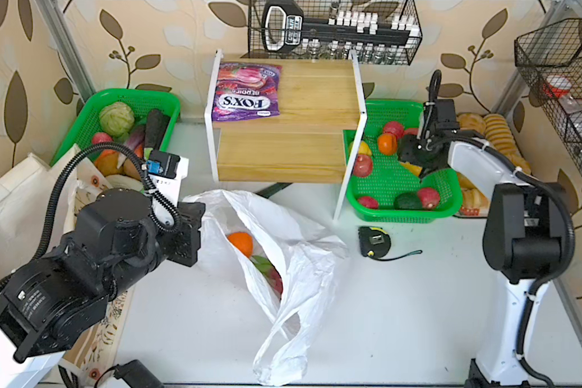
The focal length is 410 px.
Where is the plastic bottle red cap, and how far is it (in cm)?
(558, 87), 81.9 cm
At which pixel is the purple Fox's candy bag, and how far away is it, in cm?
(242, 89), 78.8 cm
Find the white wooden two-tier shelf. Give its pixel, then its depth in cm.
(266, 120), 76.8 cm
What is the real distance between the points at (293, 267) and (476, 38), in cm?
76.4
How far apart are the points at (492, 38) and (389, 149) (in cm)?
37.6
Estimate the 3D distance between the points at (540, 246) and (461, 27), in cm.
64.8
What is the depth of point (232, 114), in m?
0.759
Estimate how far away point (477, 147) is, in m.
0.705
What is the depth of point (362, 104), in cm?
75.9
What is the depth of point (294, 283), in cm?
71.0
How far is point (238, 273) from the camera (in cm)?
71.5
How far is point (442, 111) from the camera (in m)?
0.834
